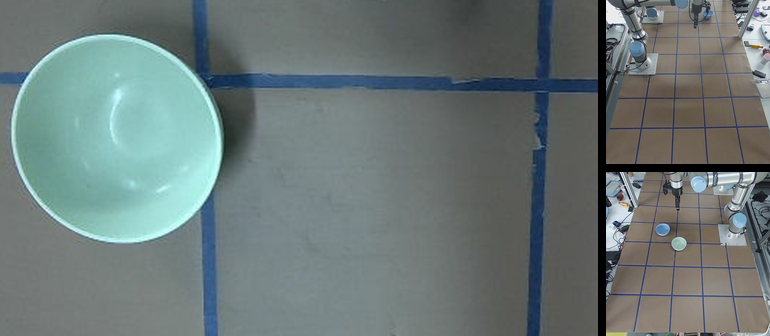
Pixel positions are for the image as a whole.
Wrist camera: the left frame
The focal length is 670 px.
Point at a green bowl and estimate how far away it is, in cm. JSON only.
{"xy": [117, 137], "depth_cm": 46.9}
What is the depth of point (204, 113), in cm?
45.3
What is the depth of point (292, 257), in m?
0.492
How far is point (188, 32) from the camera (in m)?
0.470
